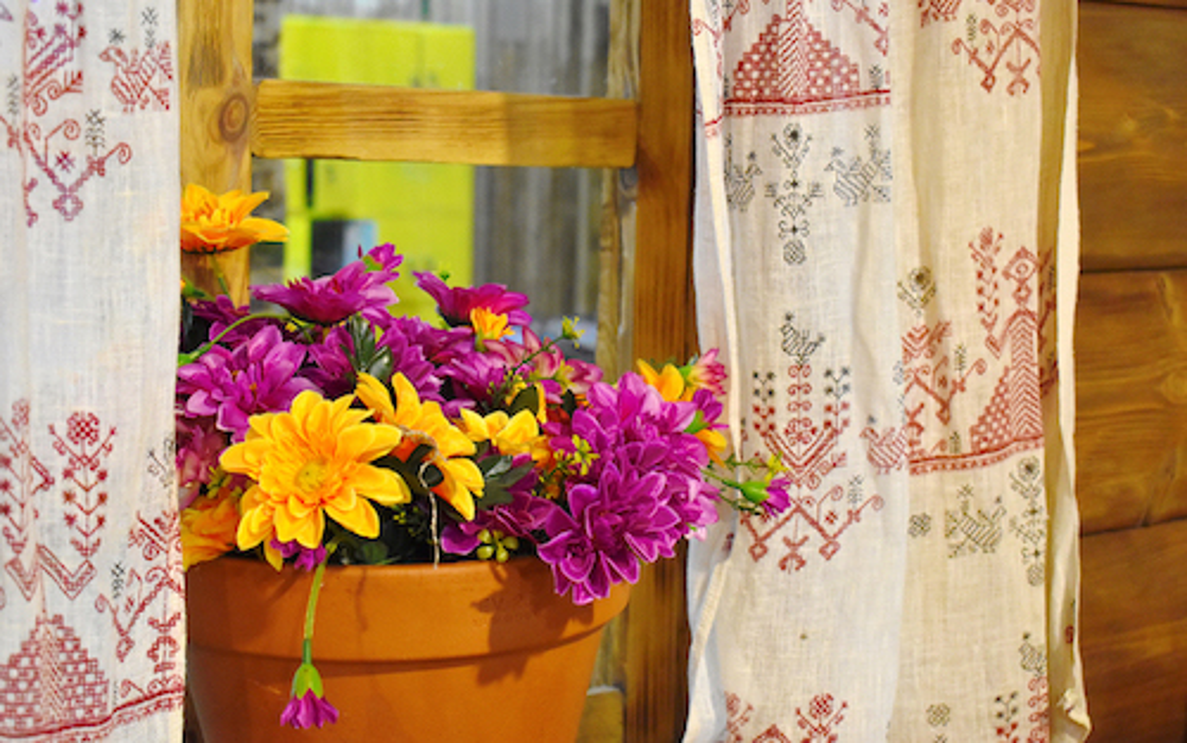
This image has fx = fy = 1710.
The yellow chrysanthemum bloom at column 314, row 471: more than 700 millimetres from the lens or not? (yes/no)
Yes
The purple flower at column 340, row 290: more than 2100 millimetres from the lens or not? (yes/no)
No
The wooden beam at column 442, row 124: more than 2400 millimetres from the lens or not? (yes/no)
No
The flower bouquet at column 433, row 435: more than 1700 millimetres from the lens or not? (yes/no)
No
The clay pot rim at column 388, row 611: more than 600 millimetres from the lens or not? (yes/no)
Yes
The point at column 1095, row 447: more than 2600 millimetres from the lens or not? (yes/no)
No
